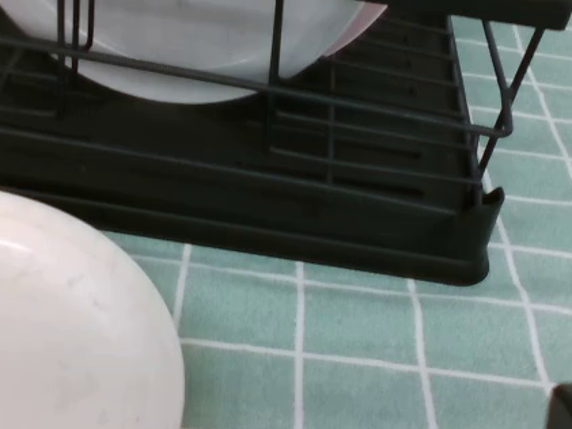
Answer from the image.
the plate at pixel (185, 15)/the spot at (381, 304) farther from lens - the plate at pixel (185, 15)
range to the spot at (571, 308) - 34.8 centimetres
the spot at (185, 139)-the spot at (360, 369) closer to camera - the spot at (360, 369)
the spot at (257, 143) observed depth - 37.5 centimetres
